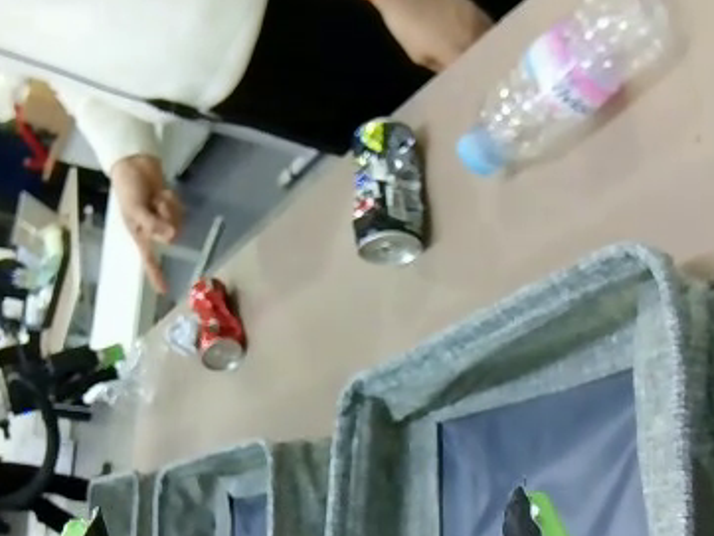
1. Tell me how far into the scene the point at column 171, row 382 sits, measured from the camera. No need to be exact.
107 cm
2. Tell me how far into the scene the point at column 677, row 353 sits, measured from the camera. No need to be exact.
27 cm
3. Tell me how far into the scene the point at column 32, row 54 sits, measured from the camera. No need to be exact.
71 cm
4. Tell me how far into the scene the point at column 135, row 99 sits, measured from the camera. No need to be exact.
81 cm
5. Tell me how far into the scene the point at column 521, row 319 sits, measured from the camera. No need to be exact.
37 cm
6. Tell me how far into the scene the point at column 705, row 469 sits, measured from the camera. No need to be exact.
29 cm
